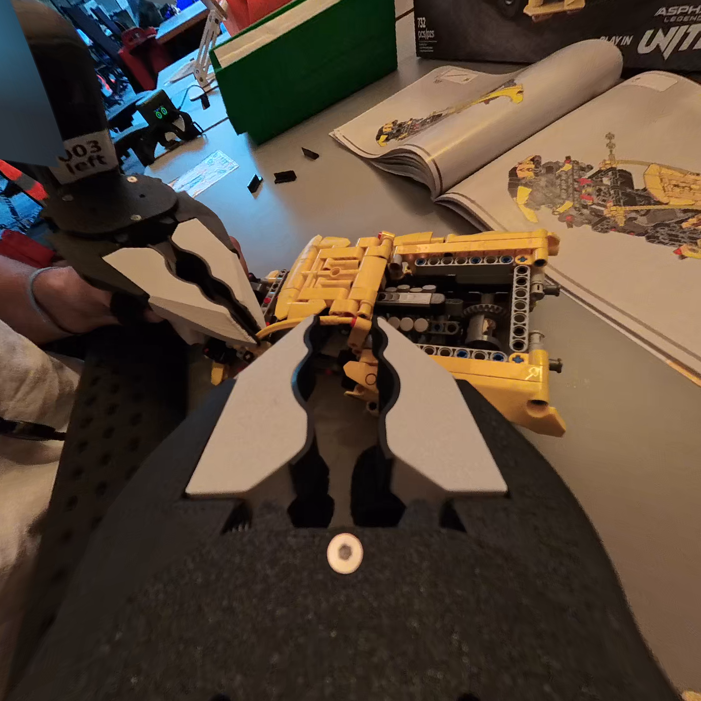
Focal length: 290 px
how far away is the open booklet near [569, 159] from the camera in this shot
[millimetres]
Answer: 228 millimetres.
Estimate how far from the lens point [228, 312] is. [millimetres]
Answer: 172 millimetres.
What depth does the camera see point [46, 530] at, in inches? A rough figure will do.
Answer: 8 inches.
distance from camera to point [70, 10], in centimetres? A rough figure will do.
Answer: 230 centimetres.
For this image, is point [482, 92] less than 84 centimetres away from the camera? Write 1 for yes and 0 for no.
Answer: 1
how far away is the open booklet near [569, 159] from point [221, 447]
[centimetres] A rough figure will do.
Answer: 31 centimetres.
